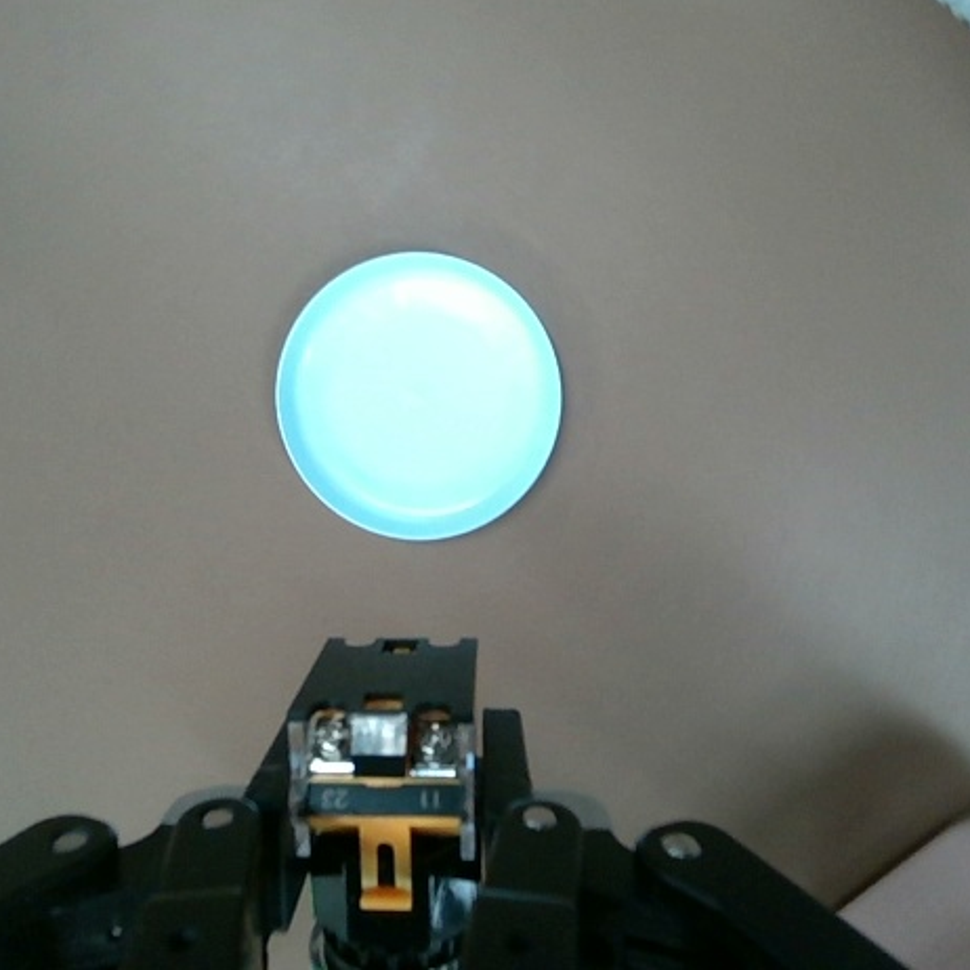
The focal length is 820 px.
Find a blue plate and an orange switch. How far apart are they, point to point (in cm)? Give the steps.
Blue plate: pixel (418, 395), depth ~ 54.2 cm
Orange switch: pixel (383, 800), depth ~ 11.8 cm
Difference in the image plane ~ 10.1 cm
Depth difference = 54.2 - 11.8 = 42.4 cm
Total distance = sqrt(difference in the image plane**2 + depth difference**2) = sqrt(10.1**2 + 42.4**2) = 43.6 cm
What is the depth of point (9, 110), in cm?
54.3
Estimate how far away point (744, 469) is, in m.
0.536
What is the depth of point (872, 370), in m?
0.521
